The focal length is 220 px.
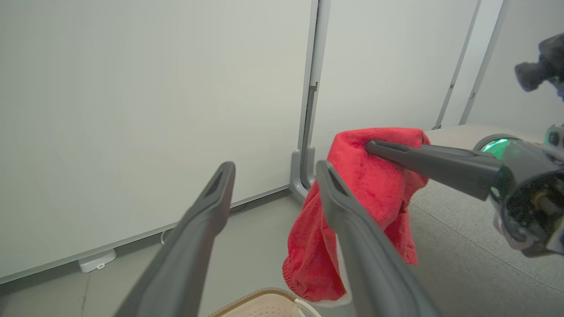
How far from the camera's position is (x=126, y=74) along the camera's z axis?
482 millimetres

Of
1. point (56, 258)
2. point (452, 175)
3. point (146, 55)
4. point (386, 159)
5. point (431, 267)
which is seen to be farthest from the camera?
point (56, 258)

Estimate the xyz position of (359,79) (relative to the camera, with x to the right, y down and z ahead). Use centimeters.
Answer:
(32.4, -29.9, 89.3)

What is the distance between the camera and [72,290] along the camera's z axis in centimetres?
54.7

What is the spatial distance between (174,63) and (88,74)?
0.178m

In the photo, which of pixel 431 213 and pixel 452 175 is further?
pixel 431 213

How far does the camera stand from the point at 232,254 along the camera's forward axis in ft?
2.272

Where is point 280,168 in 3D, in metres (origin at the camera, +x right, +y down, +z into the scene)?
(-0.003, 0.069, 0.867)

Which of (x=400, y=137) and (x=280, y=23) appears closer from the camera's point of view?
(x=400, y=137)

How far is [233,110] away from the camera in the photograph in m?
0.660

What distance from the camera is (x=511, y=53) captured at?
1002mm

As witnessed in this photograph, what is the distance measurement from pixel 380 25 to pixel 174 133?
2.761 ft

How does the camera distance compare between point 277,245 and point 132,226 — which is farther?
point 277,245

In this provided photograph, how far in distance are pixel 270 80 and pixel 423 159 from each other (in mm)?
613

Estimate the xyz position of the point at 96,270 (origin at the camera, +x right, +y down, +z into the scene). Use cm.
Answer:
(-55.0, 35.2, 61.0)

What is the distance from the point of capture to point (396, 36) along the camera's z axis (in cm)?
88.7

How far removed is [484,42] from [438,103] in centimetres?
37.3

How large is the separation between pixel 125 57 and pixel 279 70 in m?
0.412

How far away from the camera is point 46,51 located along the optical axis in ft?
1.295

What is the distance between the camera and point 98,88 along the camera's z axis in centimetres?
46.4

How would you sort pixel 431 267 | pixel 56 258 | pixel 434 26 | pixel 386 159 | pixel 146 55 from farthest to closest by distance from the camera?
pixel 434 26
pixel 56 258
pixel 146 55
pixel 431 267
pixel 386 159

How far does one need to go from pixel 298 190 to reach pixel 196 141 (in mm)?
458

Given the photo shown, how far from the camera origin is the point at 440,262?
1.207 feet
